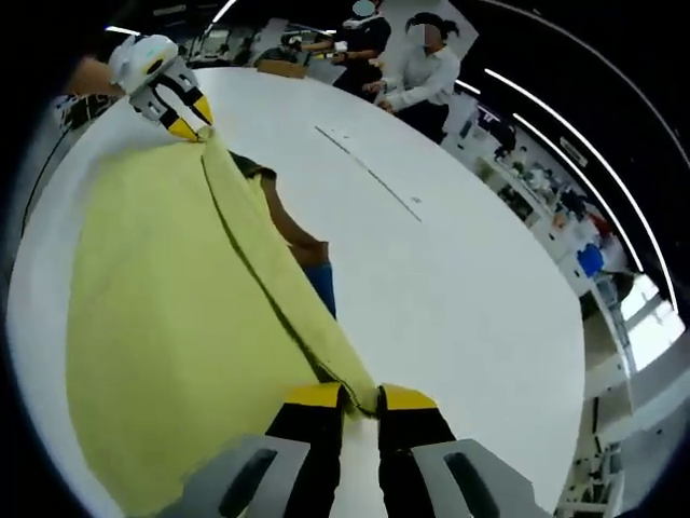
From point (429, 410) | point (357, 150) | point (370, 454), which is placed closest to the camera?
point (429, 410)

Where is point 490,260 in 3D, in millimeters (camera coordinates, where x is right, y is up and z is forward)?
(204, 26, 309)

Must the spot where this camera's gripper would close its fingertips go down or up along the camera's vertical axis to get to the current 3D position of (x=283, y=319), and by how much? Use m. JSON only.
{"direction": "up", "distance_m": 0.030}

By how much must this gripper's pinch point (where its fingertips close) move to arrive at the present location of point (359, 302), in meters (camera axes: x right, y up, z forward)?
(-0.009, 0.037, 0.042)

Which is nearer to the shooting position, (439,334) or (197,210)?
(197,210)

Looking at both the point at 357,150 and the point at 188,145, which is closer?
the point at 188,145

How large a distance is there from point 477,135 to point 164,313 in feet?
7.95

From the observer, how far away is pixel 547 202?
368.9 centimetres

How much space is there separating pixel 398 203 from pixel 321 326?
217 mm

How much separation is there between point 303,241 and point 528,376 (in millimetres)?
286

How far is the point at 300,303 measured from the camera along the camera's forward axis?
136 millimetres

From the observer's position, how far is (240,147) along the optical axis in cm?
24.0

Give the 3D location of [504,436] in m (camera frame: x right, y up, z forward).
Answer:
(0.135, -0.146, 0.139)

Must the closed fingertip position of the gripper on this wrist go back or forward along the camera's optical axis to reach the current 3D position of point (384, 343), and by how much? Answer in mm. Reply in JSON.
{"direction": "forward", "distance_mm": 29}

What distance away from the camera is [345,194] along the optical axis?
0.25 meters

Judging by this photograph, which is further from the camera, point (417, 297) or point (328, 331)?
point (417, 297)

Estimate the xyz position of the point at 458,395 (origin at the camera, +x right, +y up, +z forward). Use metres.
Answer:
(0.081, -0.093, 0.152)

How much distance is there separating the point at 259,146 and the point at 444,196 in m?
0.33

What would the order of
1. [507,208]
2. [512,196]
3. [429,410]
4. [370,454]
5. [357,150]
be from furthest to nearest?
1. [512,196]
2. [507,208]
3. [357,150]
4. [370,454]
5. [429,410]

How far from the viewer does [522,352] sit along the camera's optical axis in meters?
0.22

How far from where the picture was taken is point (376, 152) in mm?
388

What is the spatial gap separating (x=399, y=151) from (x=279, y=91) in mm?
492

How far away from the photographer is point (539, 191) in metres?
3.70

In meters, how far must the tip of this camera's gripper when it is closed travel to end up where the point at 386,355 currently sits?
0.03

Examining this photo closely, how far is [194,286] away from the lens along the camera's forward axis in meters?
0.11

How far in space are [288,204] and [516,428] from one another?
0.32 metres

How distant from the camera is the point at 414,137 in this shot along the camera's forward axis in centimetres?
65.3
